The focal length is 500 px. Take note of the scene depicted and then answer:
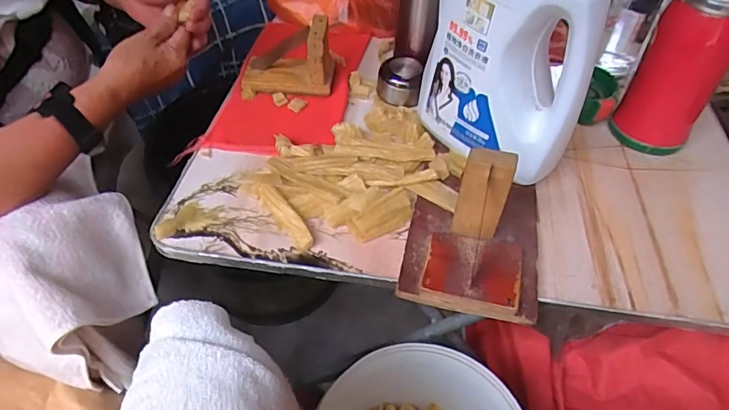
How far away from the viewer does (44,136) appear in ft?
1.654

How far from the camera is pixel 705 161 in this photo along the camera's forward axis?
1.831 ft

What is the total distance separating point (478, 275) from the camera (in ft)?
1.380

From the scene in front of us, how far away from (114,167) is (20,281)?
0.431 meters

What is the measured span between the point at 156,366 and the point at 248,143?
275 mm

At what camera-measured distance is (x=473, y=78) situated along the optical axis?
0.465 metres

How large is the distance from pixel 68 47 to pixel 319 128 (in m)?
0.375

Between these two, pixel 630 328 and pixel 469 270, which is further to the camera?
pixel 630 328

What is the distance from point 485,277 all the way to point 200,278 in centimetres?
67.8

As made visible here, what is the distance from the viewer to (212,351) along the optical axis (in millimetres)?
378

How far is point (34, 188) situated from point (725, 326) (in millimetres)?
666

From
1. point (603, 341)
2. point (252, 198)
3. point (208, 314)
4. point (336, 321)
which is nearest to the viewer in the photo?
point (208, 314)

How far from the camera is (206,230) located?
1.603ft

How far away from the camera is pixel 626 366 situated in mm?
780

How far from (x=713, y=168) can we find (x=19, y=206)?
0.731 meters

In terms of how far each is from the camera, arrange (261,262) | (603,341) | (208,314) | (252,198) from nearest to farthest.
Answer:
1. (208,314)
2. (261,262)
3. (252,198)
4. (603,341)

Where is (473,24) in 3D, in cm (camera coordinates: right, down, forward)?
(9.5, -15.8, 43.5)

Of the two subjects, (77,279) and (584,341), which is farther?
(584,341)

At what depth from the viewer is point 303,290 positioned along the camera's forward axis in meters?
0.926

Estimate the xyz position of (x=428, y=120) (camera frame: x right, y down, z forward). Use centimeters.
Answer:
(7.1, -9.3, 54.8)

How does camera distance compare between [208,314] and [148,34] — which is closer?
[208,314]

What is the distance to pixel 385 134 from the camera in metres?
0.579

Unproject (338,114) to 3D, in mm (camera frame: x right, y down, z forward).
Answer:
(-31, -110, 605)
